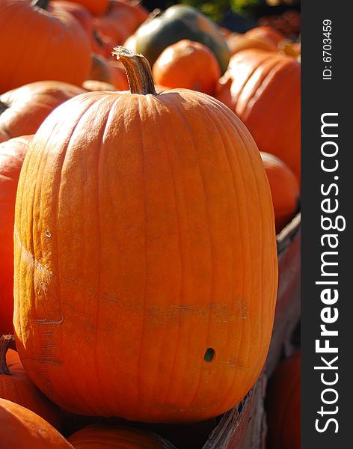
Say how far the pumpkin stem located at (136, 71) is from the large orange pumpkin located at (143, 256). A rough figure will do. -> Approx. 22 centimeters
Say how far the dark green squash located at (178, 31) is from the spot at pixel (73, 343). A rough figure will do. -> Approx. 136 centimeters
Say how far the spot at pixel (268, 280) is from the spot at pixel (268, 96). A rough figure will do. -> Approx. 89 centimeters
